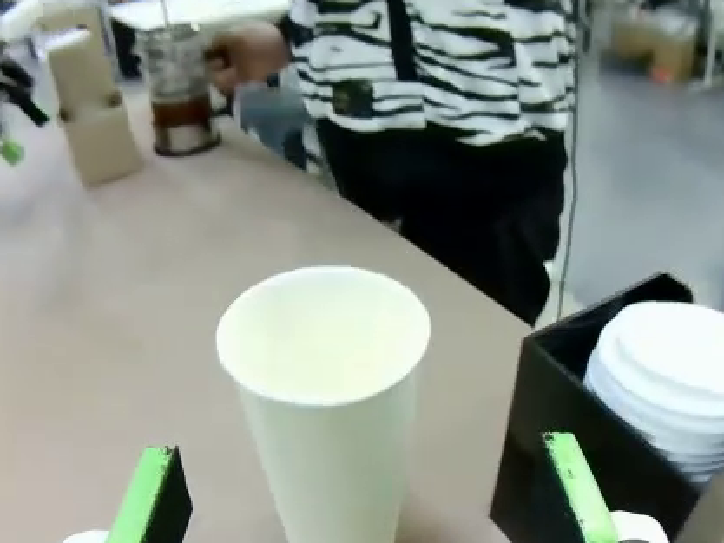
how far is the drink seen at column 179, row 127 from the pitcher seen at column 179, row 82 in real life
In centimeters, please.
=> 6.3 centimeters.
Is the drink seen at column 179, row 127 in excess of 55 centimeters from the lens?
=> Yes.
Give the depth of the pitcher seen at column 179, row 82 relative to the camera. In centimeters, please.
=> 79.2 centimeters.
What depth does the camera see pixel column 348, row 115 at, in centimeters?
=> 64.9 centimeters.
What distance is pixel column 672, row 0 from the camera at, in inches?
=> 145.2 inches.
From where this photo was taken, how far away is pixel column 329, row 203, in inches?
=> 27.4 inches.
